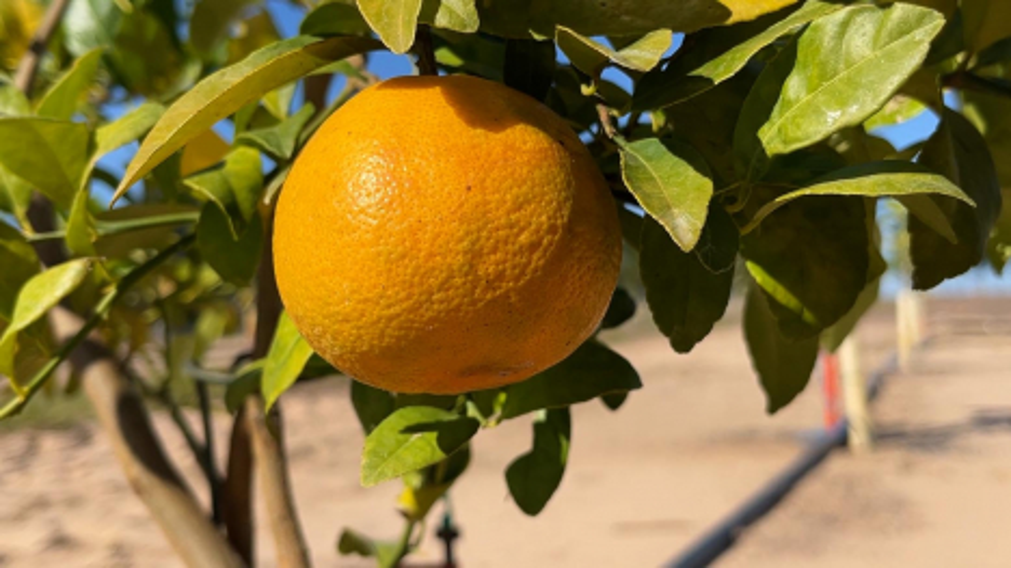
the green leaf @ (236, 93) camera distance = 31.1 cm.
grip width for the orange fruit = 7.4 cm.
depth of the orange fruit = 30.1 cm.
